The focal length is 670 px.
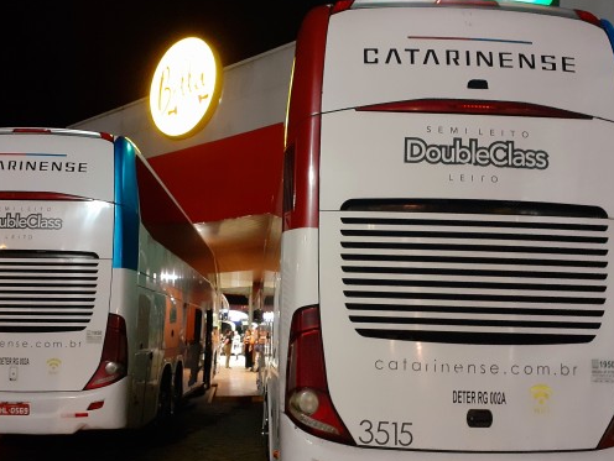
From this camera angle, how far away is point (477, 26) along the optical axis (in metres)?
4.70

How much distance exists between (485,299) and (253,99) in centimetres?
1304

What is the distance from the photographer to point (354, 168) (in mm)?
4370

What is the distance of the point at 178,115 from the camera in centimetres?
1822

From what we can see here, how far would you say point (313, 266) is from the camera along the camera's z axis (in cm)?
429

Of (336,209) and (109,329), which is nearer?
(336,209)

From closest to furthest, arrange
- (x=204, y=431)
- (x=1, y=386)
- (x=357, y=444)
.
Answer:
(x=357, y=444)
(x=1, y=386)
(x=204, y=431)

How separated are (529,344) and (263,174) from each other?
445 inches

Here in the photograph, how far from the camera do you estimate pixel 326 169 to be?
172 inches

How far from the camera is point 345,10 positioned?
481 cm

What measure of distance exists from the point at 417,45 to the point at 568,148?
1.22 m

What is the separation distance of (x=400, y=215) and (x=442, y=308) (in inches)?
25.5

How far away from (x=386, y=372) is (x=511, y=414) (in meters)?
0.81

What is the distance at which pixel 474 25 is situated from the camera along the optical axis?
4706 mm

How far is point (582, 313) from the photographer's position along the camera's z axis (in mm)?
4337

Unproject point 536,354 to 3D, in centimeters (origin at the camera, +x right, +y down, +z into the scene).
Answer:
(145, 78, 426)

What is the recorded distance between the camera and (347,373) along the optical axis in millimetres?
4187

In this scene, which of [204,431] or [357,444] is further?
[204,431]

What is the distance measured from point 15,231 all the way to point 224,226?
986cm

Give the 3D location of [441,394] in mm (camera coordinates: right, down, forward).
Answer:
(836, 1026, 4173)

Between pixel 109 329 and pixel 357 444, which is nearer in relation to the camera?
pixel 357 444

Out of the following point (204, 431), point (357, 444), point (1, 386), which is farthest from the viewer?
point (204, 431)

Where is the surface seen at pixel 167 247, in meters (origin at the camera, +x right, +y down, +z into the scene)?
(-2.11, 0.26, 10.07)
